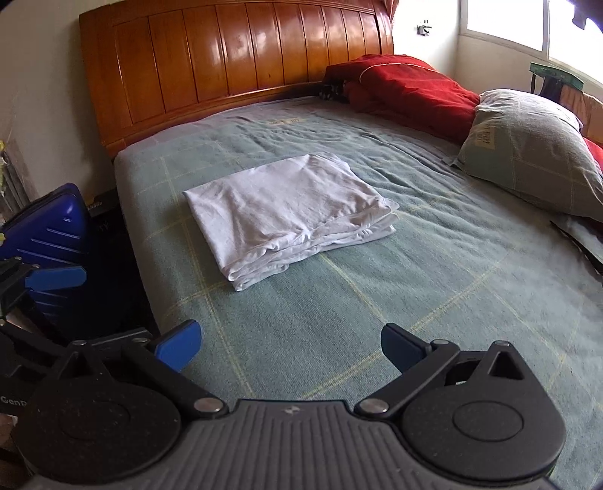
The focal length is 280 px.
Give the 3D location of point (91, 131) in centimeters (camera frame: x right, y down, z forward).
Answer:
(-70.9, -45.1, 73.4)

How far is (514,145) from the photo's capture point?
0.445 meters

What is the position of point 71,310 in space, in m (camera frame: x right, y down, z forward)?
(-0.586, 0.137, 0.568)

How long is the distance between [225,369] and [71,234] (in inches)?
23.77

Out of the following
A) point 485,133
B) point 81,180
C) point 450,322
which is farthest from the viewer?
point 81,180

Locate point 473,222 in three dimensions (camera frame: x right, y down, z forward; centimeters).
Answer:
(29.9, -5.9, 38.8)

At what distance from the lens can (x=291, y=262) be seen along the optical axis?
1.077 feet

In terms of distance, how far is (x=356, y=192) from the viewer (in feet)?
1.313

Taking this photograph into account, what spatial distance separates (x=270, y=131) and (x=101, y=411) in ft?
2.492

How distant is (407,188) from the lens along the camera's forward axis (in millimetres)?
457

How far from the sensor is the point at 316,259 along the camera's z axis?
33.3 cm

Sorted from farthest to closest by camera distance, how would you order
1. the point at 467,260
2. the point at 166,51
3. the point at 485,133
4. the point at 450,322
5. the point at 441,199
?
the point at 166,51 > the point at 485,133 > the point at 441,199 > the point at 467,260 > the point at 450,322

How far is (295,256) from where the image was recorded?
0.330m

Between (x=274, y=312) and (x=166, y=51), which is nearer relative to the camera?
(x=274, y=312)

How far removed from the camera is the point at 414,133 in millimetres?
704

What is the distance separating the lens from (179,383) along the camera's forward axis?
2.59 inches

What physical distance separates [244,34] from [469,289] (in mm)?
1085

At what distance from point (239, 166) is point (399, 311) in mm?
409

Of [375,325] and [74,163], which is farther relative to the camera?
[74,163]

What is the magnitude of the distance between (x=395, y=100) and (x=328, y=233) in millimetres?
689

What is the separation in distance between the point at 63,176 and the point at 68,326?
56.5 cm

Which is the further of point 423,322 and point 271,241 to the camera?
point 271,241

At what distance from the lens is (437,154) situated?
0.592 m
